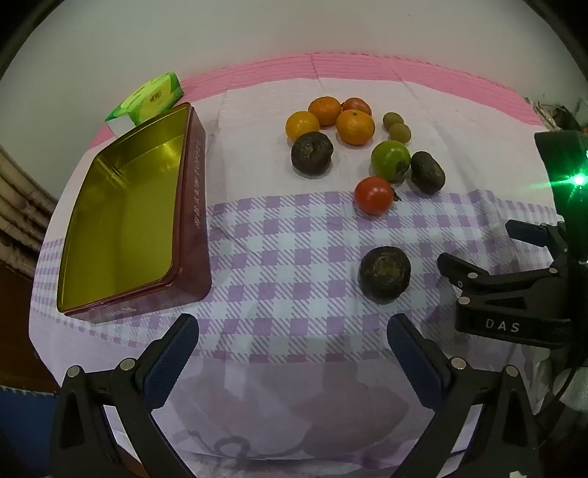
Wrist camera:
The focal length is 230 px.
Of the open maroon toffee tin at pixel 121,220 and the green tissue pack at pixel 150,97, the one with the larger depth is the green tissue pack.
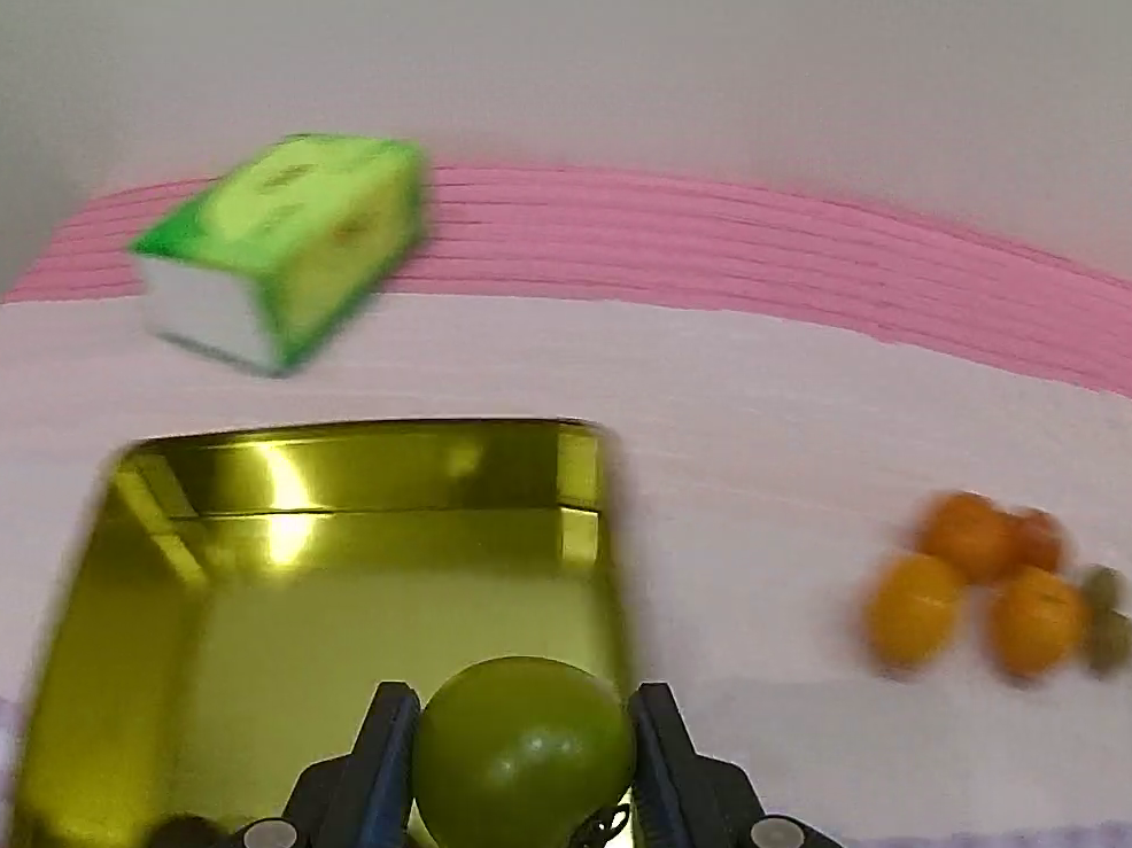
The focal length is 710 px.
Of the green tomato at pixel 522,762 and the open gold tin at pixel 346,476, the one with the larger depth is the open gold tin.
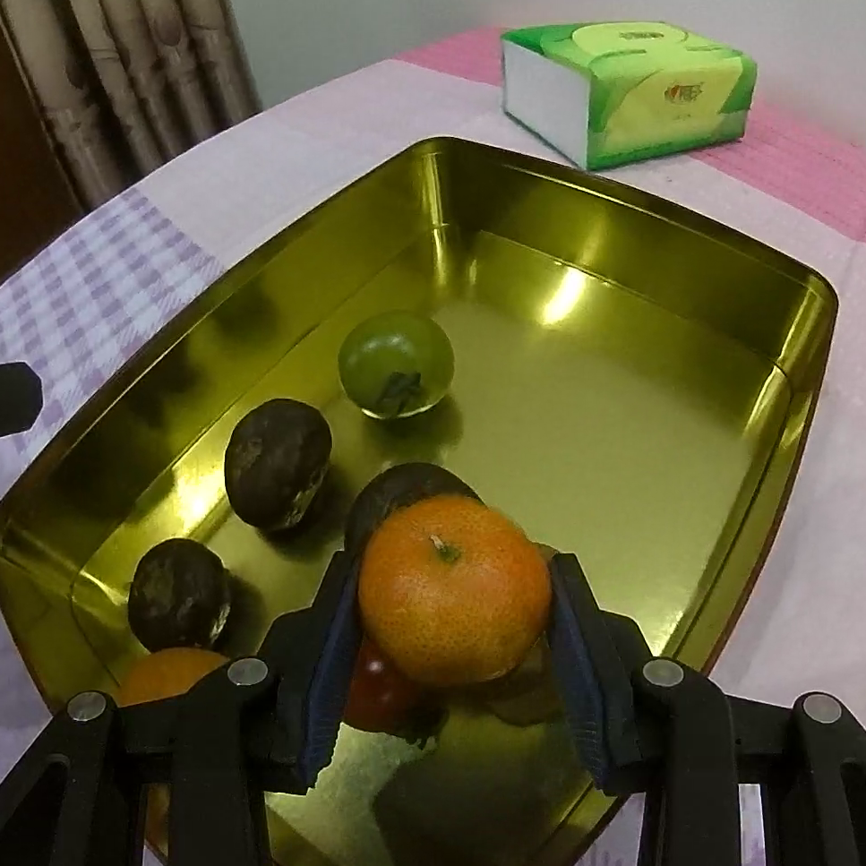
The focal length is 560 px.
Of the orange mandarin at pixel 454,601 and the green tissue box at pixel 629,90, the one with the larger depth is the green tissue box.
